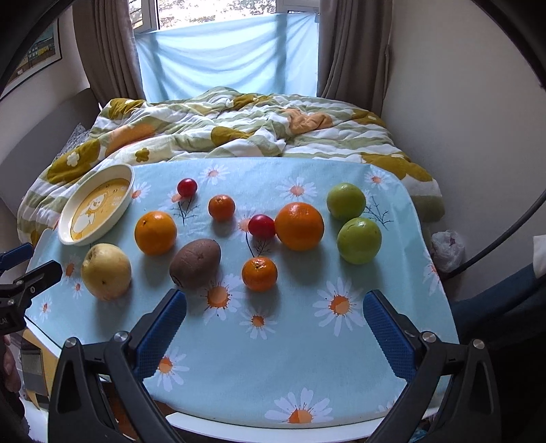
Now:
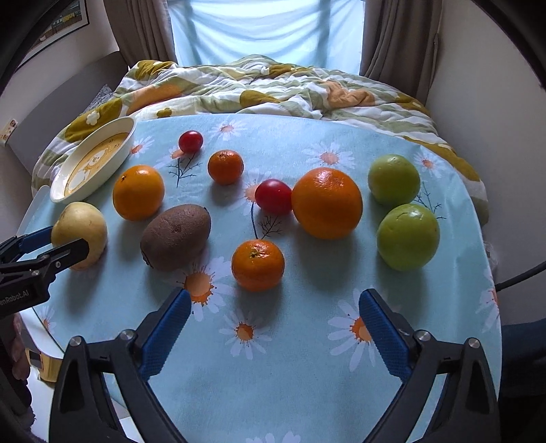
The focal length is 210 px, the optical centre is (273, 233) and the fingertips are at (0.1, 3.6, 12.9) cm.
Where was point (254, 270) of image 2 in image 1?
[258, 278]
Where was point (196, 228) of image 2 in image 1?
[213, 255]
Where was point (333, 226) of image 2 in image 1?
[305, 241]
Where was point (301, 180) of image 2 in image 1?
[279, 214]
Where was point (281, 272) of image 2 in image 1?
[276, 276]
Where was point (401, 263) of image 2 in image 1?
[356, 259]
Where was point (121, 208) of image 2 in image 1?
[145, 246]
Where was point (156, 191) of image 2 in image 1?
[171, 231]
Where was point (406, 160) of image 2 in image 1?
[353, 186]
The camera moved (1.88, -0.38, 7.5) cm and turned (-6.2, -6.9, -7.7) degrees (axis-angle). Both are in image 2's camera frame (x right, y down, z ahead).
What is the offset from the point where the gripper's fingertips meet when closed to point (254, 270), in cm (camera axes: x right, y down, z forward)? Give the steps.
Match in image 1: (258, 278)
Lens distortion: small
With the camera's turn undone = (258, 278) rotated by (6.2, 6.9, 7.7) degrees = (279, 254)
Disparity in x = 279 - 254 = 25 px
Pixels from centre = 279 - 273 = 6 px
Depth = (focal length * move right - pixels from centre * move ahead) / disparity = (210 * 1.88 - 6 * 7.5) / 25 = (394.8 - 45) / 25 = 349.8 / 25 = 14.0 cm
Right of the camera = (x - centre x) * depth / focal length = (254 - 273) * 14.0 / 210 = -1.3 cm
Down from the camera = (y - centre y) * depth / focal length = (270 - 233) * 14.0 / 210 = 2.5 cm
From the fingertips = (right, down, depth) - fingertips = (-1.3, 2.5, 14.0) - (0.1, 3.6, 12.9) = (-1.4, -1.1, 1.1) cm
Is that point where the fingertips would close? maybe
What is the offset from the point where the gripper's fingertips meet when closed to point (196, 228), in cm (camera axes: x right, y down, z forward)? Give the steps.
Match in image 1: (213, 255)
Lens distortion: small
With the camera's turn undone = (213, 255) rotated by (6.2, 6.9, 7.7) degrees = (239, 226)
Disparity in x = 239 - 196 = 43 px
Pixels from centre = 239 - 273 = -34 px
Depth = (focal length * move right - pixels from centre * move ahead) / disparity = (210 * 1.88 - (-34) * 7.5) / 43 = (394.8 - (-255)) / 43 = 649.8 / 43 = 15.1 cm
Right of the camera ≈ -5.8 cm
Down from the camera ≈ -0.3 cm
From the fingertips = (right, down, depth) - fingertips = (-5.8, -0.3, 15.1) - (0.1, 3.6, 12.9) = (-5.9, -3.9, 2.2) cm
Is that point where the fingertips would close? no
